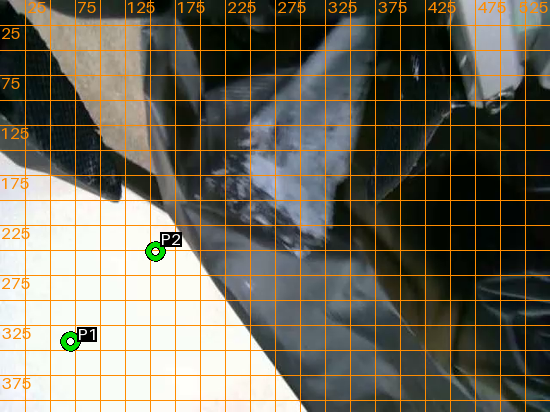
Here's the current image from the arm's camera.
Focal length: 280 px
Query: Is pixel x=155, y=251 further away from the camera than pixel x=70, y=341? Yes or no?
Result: Yes
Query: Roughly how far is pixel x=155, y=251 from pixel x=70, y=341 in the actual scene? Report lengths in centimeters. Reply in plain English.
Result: Around 15.5 centimetres, point to point.
